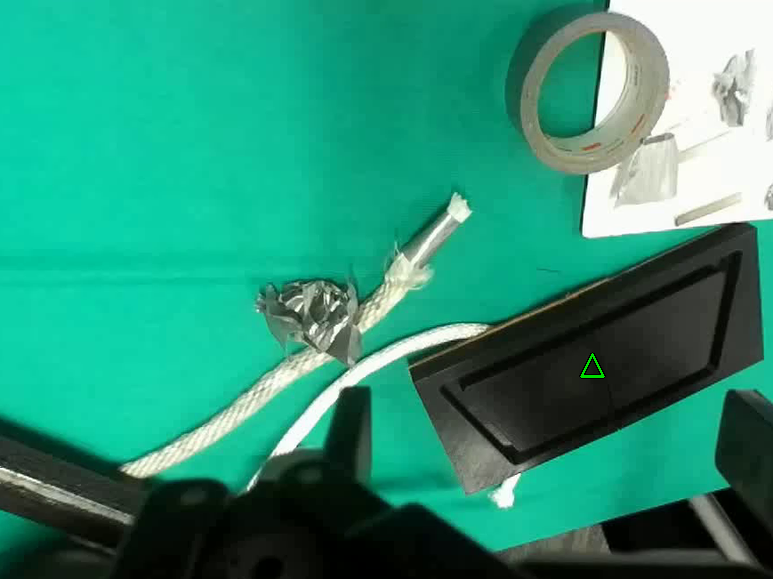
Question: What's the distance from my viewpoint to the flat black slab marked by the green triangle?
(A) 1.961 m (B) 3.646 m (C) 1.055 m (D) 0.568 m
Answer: D

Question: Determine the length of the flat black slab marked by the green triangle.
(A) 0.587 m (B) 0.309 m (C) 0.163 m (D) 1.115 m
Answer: B

